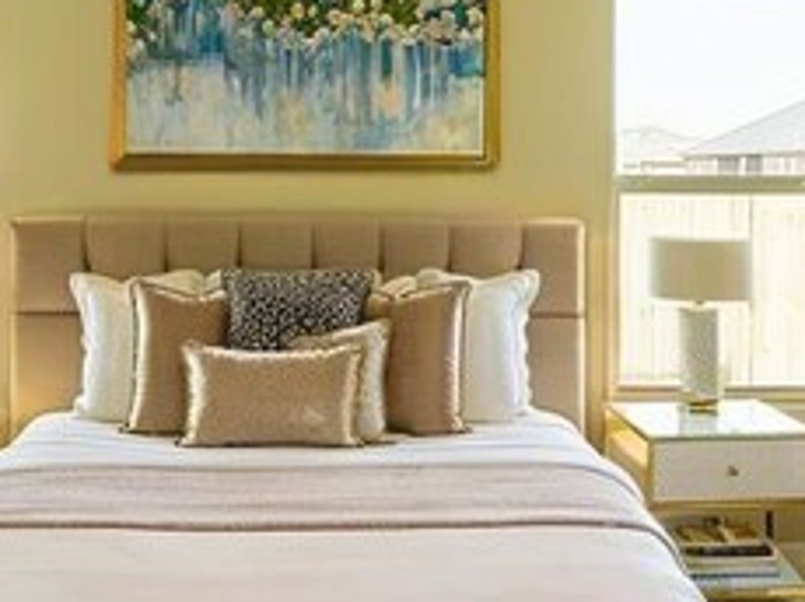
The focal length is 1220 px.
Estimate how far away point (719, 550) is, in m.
3.85
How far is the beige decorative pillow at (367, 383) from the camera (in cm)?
344.9
